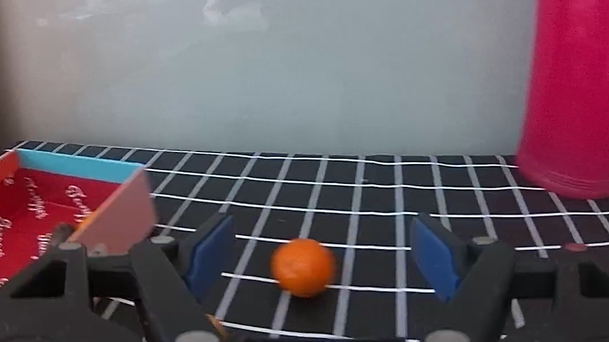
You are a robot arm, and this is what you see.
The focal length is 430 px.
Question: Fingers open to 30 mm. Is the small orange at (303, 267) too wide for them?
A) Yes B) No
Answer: A

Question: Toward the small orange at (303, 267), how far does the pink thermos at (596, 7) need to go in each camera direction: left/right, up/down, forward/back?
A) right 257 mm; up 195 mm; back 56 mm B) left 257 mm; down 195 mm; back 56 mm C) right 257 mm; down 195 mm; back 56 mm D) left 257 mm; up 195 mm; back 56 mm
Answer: B

